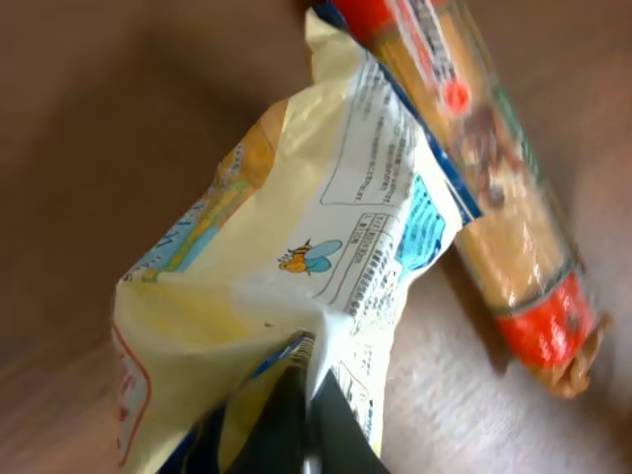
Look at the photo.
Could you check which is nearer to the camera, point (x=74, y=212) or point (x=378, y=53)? point (x=74, y=212)
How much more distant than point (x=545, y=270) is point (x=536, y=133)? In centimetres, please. 5.0 cm
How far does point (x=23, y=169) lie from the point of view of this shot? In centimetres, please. 18.8 cm
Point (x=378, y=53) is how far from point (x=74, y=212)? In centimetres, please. 17.7 cm
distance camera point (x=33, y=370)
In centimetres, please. 18.4 cm
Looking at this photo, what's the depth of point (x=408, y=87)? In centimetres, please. 23.8 cm
